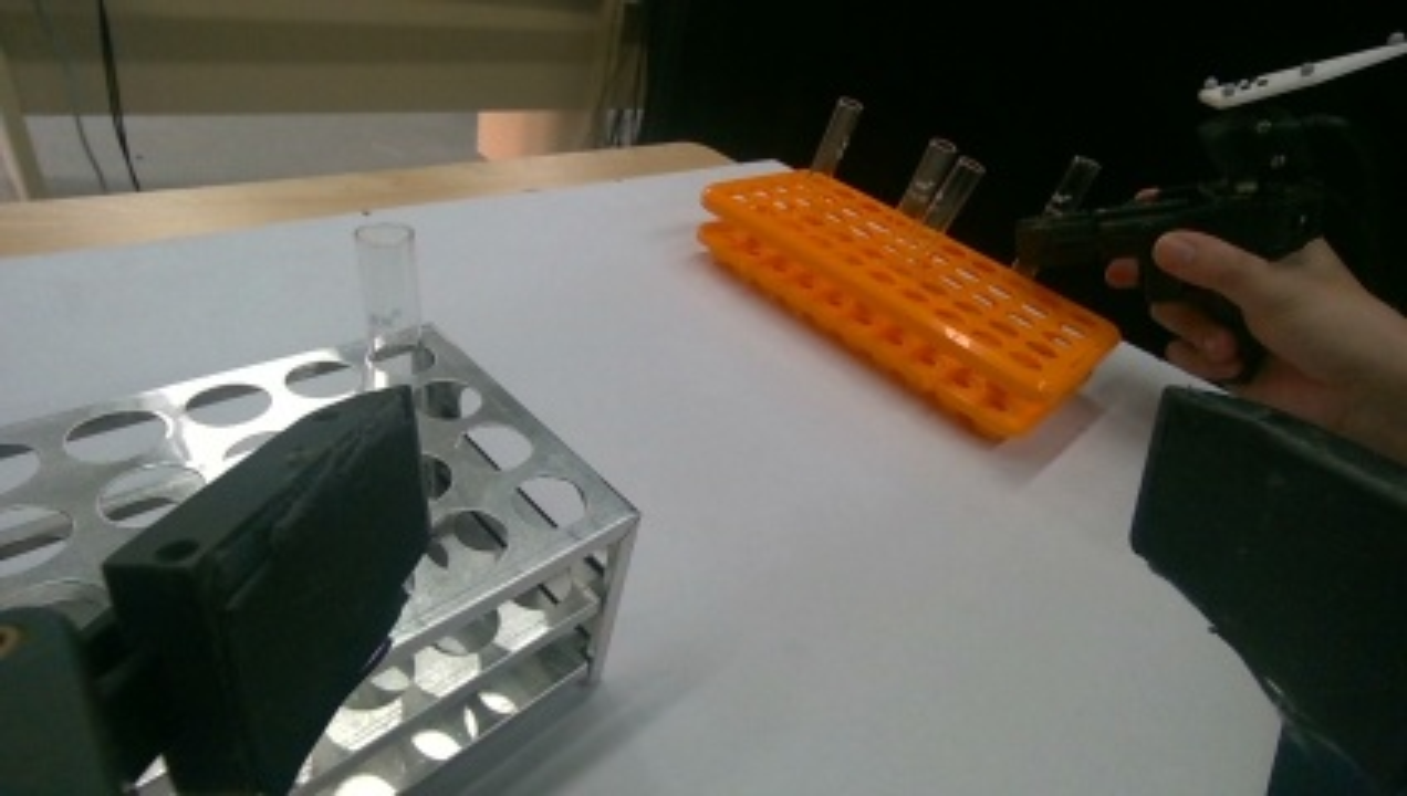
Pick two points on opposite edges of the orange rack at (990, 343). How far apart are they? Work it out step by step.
Physical size ≈ 24.4 cm
Edges: (705, 189), (1071, 392)
Size in the image = √((1071 - 705)² + (392 - 189)²) = 419 px
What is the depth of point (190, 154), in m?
1.85
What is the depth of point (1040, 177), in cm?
104.8
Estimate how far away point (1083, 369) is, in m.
0.38
